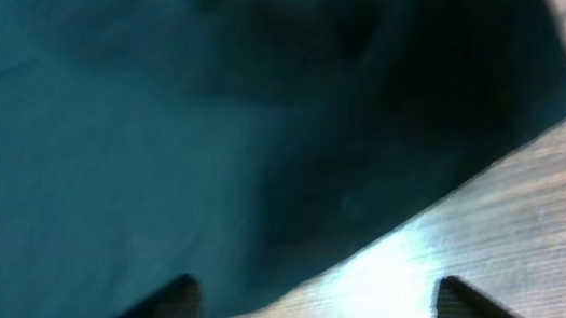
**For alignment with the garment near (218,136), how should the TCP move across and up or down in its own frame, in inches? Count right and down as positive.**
-1.4, -1.1

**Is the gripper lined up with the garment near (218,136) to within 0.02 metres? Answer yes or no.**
no

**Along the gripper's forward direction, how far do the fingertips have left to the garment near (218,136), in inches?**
1.9

